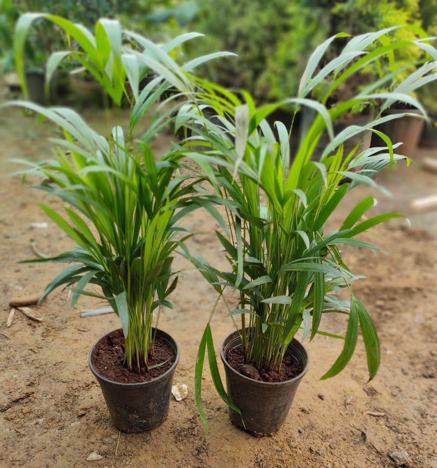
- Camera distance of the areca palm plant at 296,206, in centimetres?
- 99.1 centimetres
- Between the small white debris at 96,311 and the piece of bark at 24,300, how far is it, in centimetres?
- 14.4 centimetres
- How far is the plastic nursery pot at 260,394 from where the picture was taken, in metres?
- 1.040 metres
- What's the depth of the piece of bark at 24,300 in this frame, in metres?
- 1.326 metres
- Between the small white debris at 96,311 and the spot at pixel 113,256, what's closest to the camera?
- the spot at pixel 113,256
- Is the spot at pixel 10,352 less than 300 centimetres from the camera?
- yes
